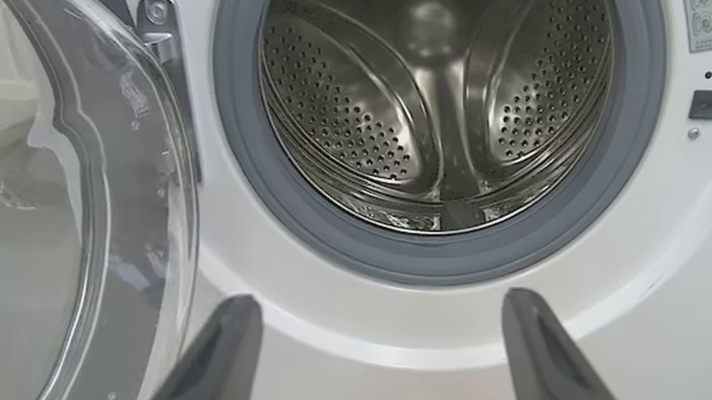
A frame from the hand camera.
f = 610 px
> Which is the more distant of the point at (685, 84) and the point at (158, 163)?
The point at (685, 84)
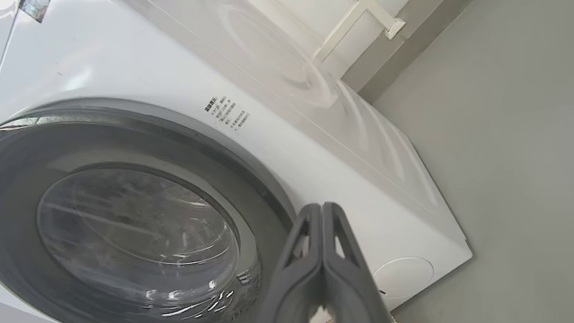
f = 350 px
> Which is the more distant of the point at (331, 111) and the door at (2, 186)?
The point at (331, 111)
